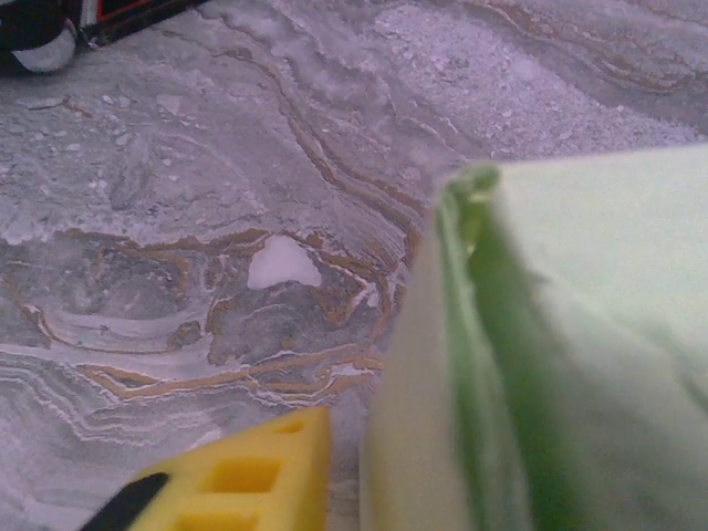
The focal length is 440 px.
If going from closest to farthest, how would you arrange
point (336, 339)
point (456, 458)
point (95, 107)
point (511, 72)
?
point (456, 458), point (336, 339), point (95, 107), point (511, 72)

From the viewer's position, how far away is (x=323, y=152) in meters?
0.15

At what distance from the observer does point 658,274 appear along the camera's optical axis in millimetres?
120

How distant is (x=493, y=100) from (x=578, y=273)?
8.1cm

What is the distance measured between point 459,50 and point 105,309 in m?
0.16

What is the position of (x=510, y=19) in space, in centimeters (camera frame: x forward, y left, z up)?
(18.6, -6.5, 10.7)

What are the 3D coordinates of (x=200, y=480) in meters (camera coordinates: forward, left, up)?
(0.062, 0.023, -0.031)

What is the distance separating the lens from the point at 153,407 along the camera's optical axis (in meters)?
0.11

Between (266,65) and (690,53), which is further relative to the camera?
(690,53)

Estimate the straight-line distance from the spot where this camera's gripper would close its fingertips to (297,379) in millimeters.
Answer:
31

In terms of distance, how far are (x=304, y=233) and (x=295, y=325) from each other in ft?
0.10

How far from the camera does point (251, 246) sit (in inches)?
5.23

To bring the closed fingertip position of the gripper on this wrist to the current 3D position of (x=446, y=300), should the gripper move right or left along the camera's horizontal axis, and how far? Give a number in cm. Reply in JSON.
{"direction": "right", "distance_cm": 2.2}

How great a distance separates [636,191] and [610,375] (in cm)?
6.7

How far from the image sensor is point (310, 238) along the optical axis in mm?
135

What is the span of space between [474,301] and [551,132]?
3.35 inches

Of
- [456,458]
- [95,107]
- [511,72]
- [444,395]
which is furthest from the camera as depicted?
[511,72]

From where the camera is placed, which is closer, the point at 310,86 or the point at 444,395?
the point at 444,395

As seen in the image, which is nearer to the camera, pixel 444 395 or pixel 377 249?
pixel 444 395

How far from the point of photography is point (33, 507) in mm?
101

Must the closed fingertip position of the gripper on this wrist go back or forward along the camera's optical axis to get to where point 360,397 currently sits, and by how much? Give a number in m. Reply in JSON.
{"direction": "forward", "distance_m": 0.024}

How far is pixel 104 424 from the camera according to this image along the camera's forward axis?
0.11m

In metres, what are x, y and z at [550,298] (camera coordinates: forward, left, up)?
(0.115, -0.051, -0.009)

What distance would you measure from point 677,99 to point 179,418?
0.703ft

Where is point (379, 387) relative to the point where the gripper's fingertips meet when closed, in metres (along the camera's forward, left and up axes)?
(0.025, -0.004, 0.002)

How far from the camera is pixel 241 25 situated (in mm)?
172

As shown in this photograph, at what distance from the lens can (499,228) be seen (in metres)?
0.13
